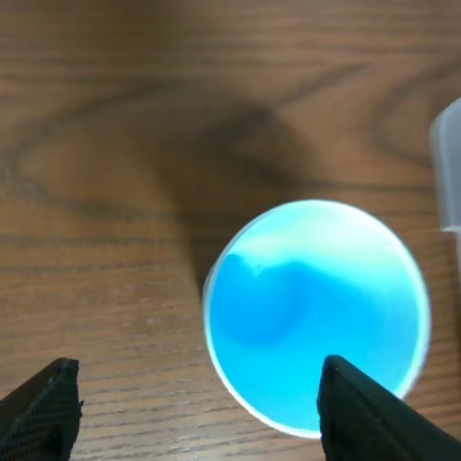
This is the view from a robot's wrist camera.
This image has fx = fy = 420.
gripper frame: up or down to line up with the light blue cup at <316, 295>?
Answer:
down
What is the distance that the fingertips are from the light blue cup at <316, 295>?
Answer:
~0.122 m
